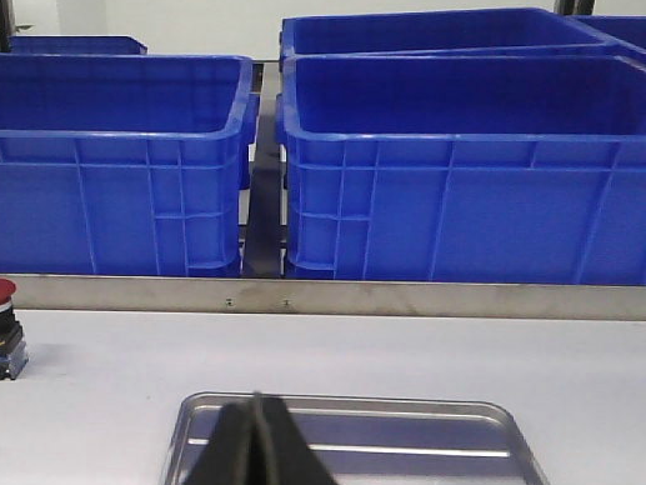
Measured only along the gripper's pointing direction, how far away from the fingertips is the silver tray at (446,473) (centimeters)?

21.5

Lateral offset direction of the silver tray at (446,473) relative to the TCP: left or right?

right

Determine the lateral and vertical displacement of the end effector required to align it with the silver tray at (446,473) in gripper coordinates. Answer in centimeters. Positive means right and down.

12.4, 17.6

